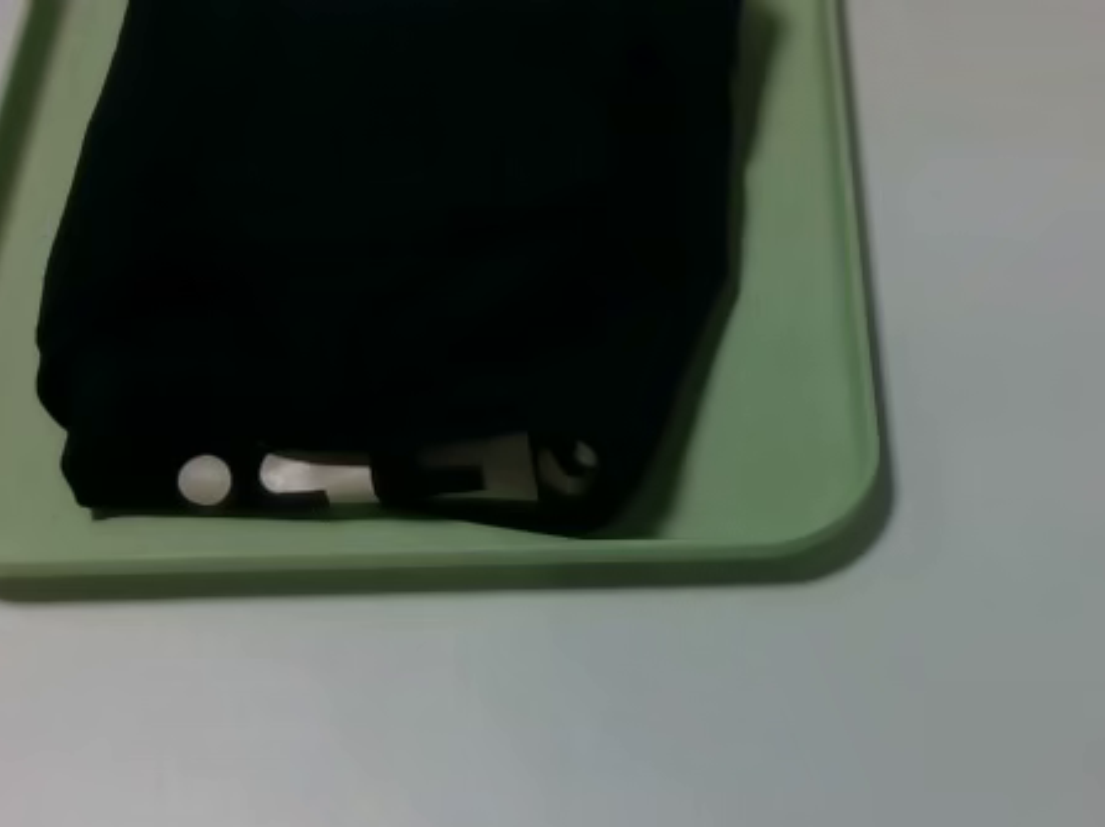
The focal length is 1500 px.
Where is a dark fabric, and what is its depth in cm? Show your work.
Position in the image: (387, 229)
Opposite edges: (57, 239), (728, 268)
Span in pixels = √((728 - 57)² + (268 - 239)²) = 672 px
Physical span ≈ 17.1 cm
Distance = focal length · physical span / span in pixels = 1500 · 17.1 / 672 = 38.2 cm
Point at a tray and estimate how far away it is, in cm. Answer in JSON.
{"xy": [769, 484], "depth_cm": 39.9}
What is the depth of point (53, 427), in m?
0.394
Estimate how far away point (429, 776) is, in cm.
35.8
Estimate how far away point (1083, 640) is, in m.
0.383
